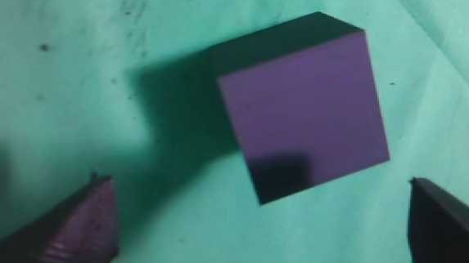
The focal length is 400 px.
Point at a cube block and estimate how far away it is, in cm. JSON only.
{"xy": [304, 111], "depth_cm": 15.7}
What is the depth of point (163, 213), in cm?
21.9
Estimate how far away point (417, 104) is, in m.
0.23
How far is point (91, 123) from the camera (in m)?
0.20
